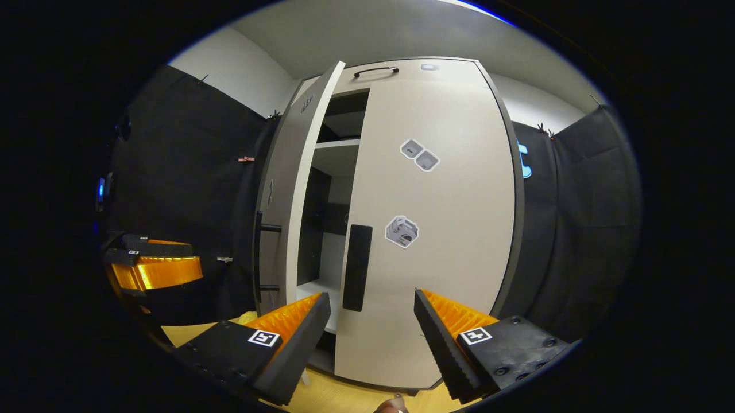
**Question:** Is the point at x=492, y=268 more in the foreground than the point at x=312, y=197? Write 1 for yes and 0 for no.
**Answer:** 1

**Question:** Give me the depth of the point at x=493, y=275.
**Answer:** 19.1 centimeters

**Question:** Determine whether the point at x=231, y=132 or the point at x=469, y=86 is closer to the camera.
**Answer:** The point at x=469, y=86

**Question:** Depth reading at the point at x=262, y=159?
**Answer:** 104.5 centimeters

